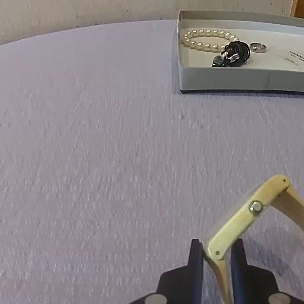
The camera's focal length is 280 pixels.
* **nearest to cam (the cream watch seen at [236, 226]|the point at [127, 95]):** the cream watch seen at [236, 226]
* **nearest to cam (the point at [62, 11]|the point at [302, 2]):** the point at [302, 2]
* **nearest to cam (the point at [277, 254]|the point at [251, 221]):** the point at [251, 221]
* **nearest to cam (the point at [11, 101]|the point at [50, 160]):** the point at [50, 160]
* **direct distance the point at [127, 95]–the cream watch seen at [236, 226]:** 186 millimetres
